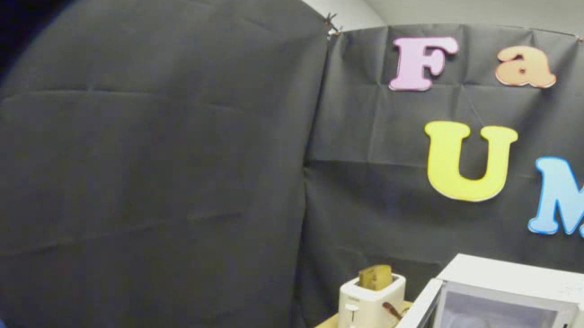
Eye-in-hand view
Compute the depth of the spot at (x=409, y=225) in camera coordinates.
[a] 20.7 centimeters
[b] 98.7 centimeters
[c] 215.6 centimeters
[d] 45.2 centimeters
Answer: [b] 98.7 centimeters
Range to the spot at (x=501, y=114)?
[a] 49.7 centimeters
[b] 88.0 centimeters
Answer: [b] 88.0 centimeters
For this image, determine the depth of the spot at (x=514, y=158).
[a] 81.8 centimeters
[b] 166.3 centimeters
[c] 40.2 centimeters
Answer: [a] 81.8 centimeters
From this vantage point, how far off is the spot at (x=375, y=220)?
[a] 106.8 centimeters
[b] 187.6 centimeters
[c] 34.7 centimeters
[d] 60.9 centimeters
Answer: [a] 106.8 centimeters
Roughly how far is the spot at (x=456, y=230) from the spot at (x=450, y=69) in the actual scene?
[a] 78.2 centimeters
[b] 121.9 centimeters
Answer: [a] 78.2 centimeters
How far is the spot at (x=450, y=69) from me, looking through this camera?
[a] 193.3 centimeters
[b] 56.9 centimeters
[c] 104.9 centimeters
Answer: [c] 104.9 centimeters
